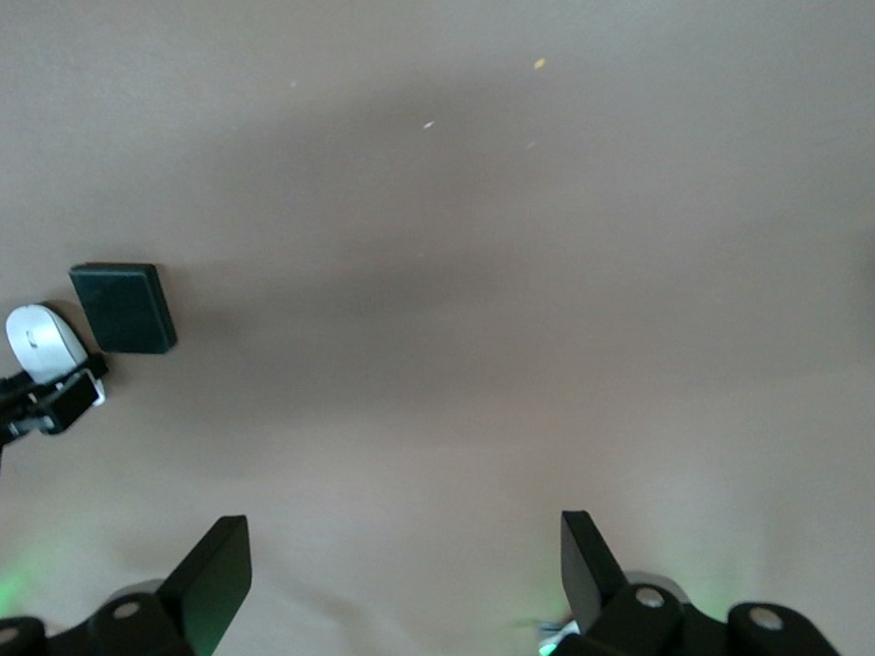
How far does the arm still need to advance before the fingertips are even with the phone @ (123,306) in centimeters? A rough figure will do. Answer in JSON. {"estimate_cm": 30}
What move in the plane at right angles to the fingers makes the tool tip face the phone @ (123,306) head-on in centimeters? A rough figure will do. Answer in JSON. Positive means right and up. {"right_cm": -26, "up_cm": 5}
